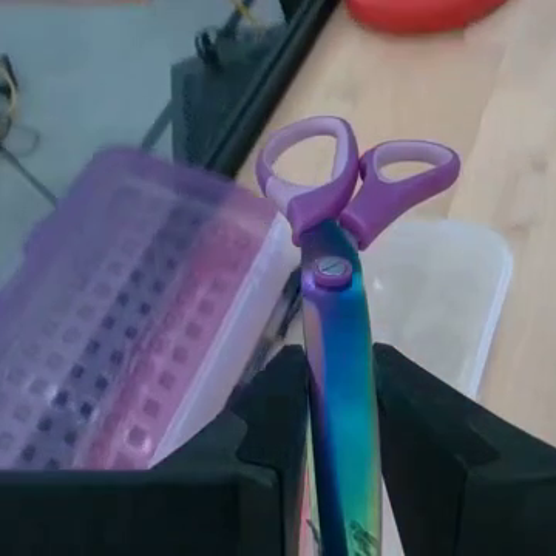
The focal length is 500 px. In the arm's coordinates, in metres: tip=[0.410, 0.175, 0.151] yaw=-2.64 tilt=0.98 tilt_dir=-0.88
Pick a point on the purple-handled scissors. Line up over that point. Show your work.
Purple-handled scissors: at (340, 278)
Spot straight below the gripper: (340, 369)
Offset right in the image ≈ 0.002 m
Offset up in the image ≈ 0.021 m
Image right, in the arm's axes = (cos(yaw), sin(yaw)) = (cos(-2.64), sin(-2.64)) = (-0.877, -0.481)
Image up, in the arm's axes = (-sin(yaw), cos(yaw)) = (0.481, -0.877)
Move = offset right × image right + offset up × image up = 0.002 × (-0.877, -0.481) + 0.021 × (0.481, -0.877) = (0.008, -0.019) m
Goal = tip + move = (0.410, 0.175) + (0.008, -0.019) = (0.418, 0.156) m
Distance to move = √(0.008² + (-0.019)²) = 0.021 m
Lined up already (within 0.02 m)? 0.021 ≥ 0.02, so no
